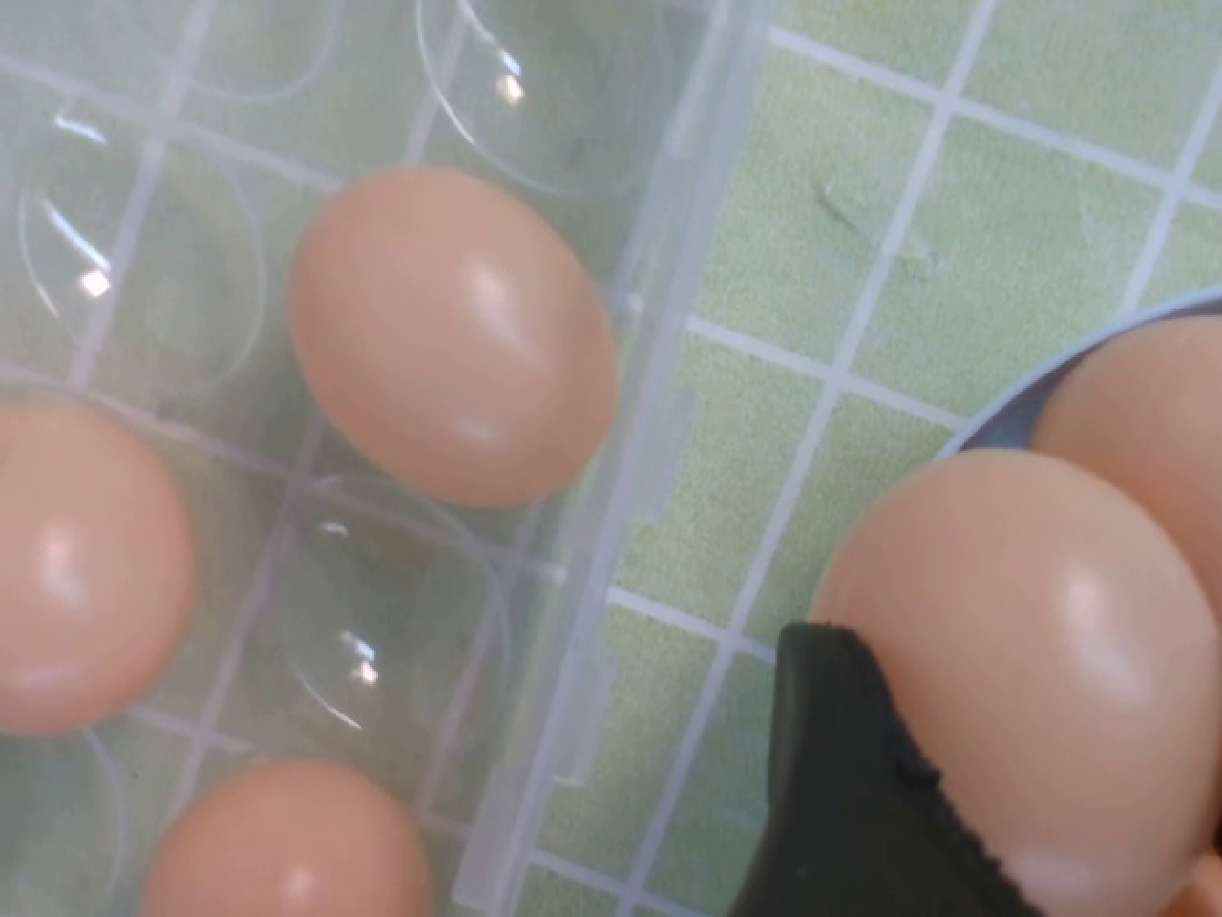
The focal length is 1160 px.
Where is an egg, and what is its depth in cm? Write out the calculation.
Location: (455, 344)
Edges: (365, 455), (542, 219)
Apparent span = sqrt((542 - 365)^2 + (455 - 219)^2) = 295 px
Actual span ≈ 4.1 cm
Depth = focal length * actual span / apparent span = 1160 * 4.1 / 295 = 16.1 cm
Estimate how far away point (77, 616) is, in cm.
15.9
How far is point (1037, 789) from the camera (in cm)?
11.0
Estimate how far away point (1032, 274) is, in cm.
18.9
